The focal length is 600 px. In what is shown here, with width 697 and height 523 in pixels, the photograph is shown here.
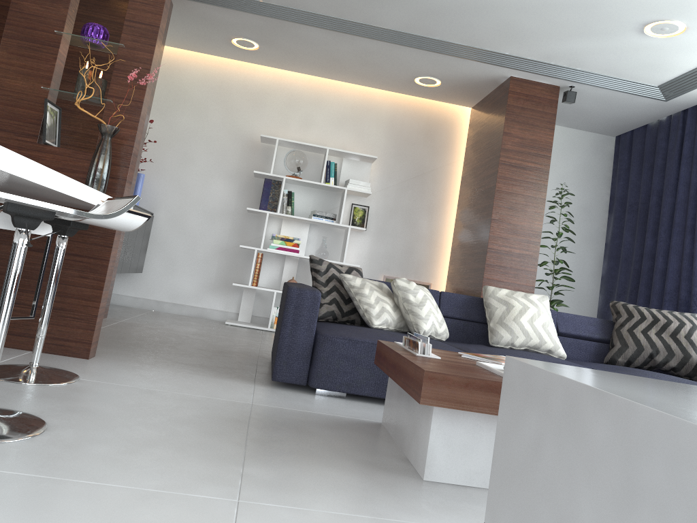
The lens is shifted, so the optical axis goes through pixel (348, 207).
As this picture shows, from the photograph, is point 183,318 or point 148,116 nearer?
point 148,116

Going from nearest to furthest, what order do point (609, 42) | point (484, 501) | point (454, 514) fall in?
point (454, 514) → point (484, 501) → point (609, 42)

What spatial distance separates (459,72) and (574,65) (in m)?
0.98

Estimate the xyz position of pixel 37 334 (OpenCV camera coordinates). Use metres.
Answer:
(-1.23, 0.50, 2.38)

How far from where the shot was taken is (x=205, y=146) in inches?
236

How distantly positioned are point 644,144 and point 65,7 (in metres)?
5.24

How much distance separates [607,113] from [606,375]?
223 inches

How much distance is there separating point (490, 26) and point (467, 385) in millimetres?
3230

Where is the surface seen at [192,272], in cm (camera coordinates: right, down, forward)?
(-152, 62, 584)

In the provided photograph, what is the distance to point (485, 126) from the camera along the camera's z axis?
5.67 meters

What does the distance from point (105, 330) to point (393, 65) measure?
3.26 m

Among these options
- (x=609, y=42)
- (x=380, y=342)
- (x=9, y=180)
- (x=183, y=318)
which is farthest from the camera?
(x=183, y=318)

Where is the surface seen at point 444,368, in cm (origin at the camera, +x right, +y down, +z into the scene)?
(31, 51, 193)

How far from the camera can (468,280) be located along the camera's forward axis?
17.6ft

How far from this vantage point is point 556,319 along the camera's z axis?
409cm

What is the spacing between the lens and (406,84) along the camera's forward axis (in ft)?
19.2

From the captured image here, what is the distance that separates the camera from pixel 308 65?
19.1 ft

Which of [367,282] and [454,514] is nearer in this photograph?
[454,514]

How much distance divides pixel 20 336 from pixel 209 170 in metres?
3.28

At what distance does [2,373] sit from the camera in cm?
226

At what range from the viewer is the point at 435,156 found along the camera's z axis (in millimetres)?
6276

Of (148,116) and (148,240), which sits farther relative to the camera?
(148,240)

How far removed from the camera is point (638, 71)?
472 centimetres
